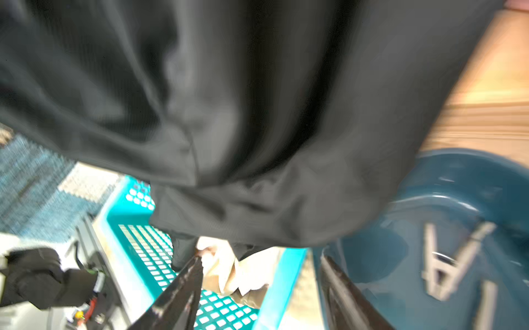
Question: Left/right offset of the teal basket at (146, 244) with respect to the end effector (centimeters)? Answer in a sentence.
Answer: In the left-right direction, the teal basket at (146, 244) is displaced from the claw by 17.8 cm left.

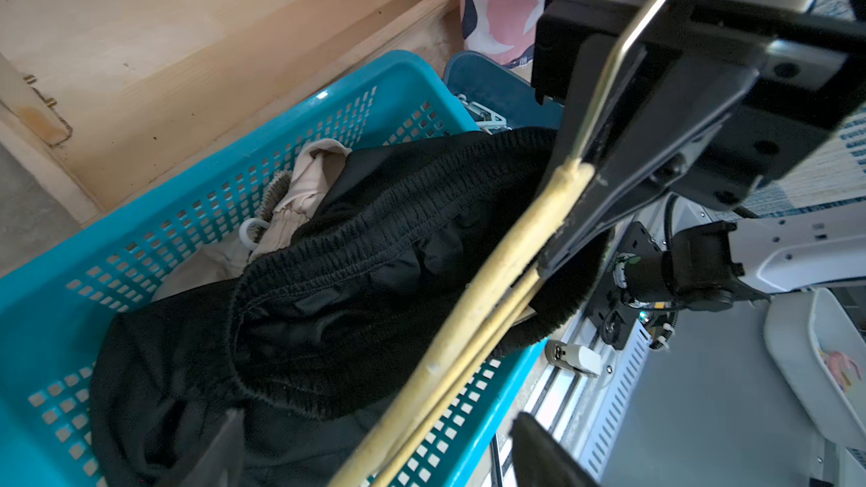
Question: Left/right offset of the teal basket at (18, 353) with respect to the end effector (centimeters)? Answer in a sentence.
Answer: In the left-right direction, the teal basket at (18, 353) is displaced from the claw by 17.6 cm left.

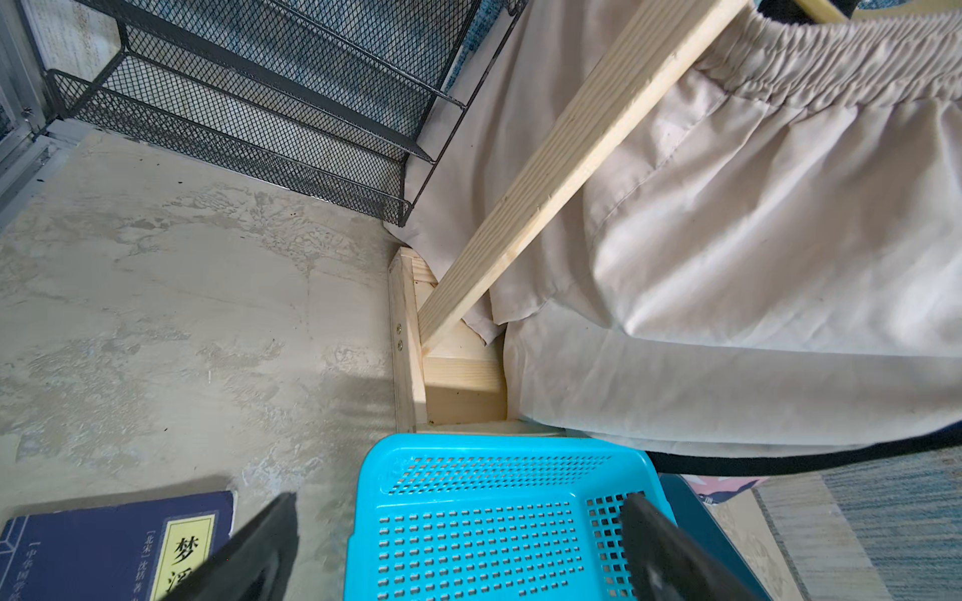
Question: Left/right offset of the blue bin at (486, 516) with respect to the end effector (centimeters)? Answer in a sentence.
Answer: In the left-right direction, the blue bin at (486, 516) is displaced from the claw by 2.3 cm right.

